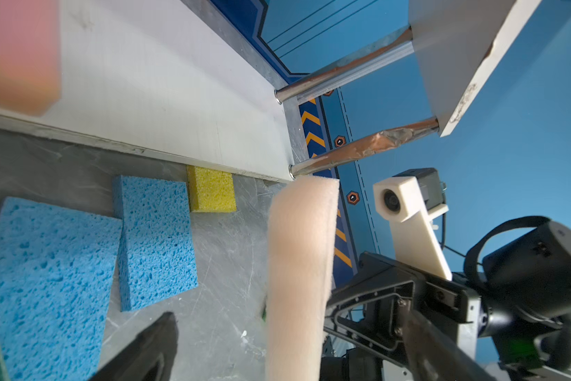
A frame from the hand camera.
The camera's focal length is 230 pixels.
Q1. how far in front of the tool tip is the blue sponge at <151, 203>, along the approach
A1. 15.8 cm

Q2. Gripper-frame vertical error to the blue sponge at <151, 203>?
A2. down 3.4 cm

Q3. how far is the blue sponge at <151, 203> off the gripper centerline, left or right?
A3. left 14.7 cm

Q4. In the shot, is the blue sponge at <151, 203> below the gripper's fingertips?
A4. no

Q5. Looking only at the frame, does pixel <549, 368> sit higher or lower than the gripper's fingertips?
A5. lower

